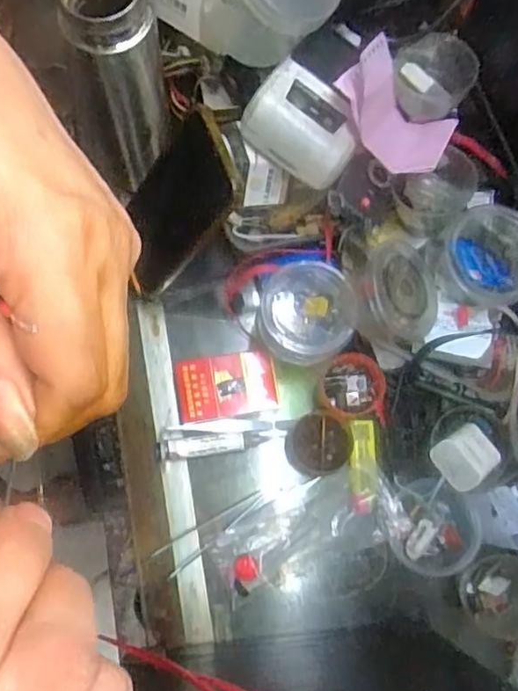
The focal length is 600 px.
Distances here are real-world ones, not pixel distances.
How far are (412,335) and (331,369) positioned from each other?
8.4 cm

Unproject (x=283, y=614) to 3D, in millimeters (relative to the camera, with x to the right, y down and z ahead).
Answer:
(22, 241, 524)

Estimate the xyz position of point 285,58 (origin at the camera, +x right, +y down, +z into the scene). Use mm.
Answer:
(20, -221, 481)

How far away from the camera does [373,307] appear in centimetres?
49.0

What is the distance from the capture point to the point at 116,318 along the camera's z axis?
0.623ft

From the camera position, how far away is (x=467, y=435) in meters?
0.49

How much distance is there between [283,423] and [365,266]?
0.507 feet

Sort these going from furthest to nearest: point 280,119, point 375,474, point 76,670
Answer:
1. point 375,474
2. point 280,119
3. point 76,670

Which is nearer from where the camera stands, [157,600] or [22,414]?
[22,414]

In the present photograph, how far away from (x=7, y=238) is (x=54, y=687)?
0.12 meters

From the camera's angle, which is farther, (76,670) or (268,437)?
(268,437)

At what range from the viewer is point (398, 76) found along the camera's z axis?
0.52 meters

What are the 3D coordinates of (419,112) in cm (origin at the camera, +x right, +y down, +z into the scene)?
(13.4, -19.5, 52.5)

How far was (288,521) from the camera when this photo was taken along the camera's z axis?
519 mm

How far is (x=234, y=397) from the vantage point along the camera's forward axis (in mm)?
520

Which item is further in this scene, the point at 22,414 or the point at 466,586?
the point at 466,586

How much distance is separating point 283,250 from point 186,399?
0.514 ft

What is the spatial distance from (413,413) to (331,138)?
0.805 feet

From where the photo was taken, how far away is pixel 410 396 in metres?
0.54

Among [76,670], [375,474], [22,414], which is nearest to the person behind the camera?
[76,670]

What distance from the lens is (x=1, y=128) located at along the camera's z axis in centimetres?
17.5

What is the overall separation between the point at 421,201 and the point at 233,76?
19.9 centimetres

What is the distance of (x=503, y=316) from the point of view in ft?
1.68
